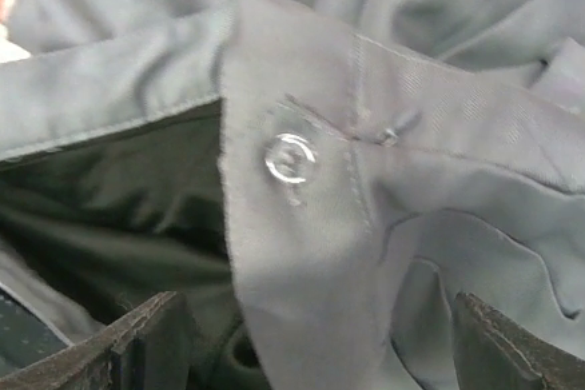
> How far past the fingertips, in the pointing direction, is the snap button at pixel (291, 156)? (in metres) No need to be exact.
0.04m
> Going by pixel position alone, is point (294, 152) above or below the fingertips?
above
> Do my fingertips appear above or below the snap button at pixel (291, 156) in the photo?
below
